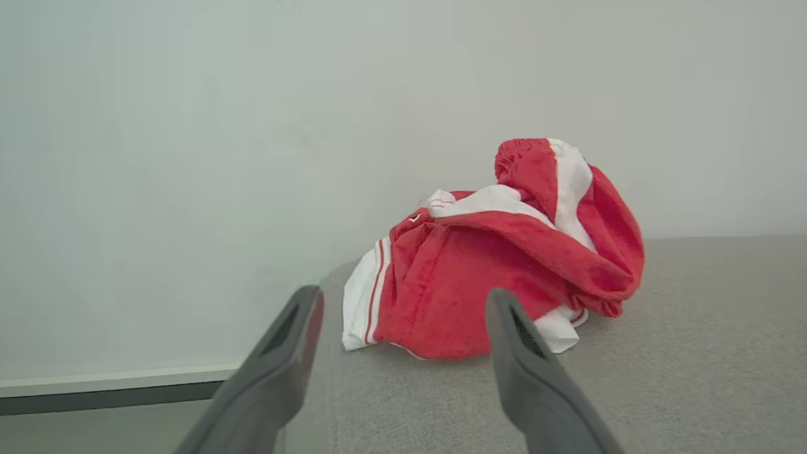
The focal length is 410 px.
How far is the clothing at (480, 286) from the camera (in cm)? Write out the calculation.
Physical span ≈ 20.2 cm
Endpoints: (398, 346), (616, 189)
Span in pixels = √((616 − 398)² + (346 − 189)²) = 269 px
Depth = focal length × physical span ÷ span in pixels = 410 × 20.2 ÷ 269 = 30.8 cm
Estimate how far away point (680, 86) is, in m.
0.583
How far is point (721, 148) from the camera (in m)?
0.650
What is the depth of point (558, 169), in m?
0.295
